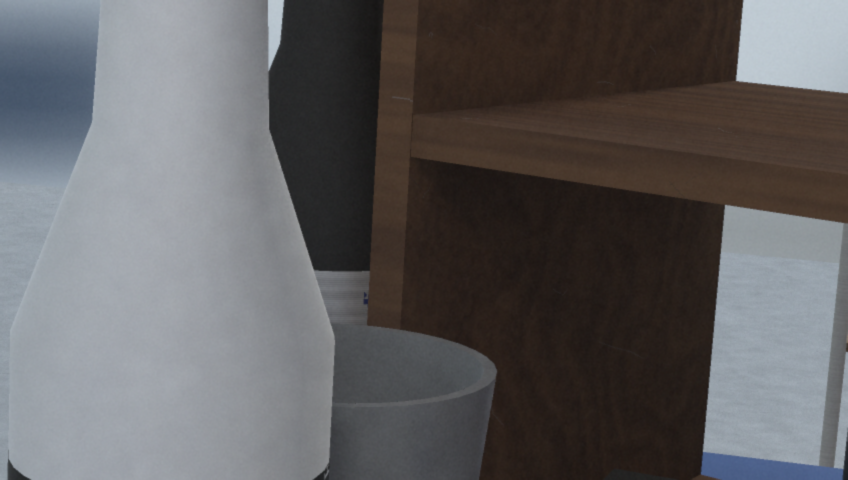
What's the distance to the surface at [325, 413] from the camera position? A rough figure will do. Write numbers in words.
Thirty-two centimetres.

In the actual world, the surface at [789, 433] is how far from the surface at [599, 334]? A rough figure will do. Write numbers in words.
Two hundred sixty-nine centimetres.

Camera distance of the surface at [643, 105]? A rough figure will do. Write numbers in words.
Fifty-four centimetres.

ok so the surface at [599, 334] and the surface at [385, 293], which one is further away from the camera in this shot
The surface at [599, 334].

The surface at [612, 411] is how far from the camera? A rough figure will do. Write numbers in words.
Sixty-one centimetres.

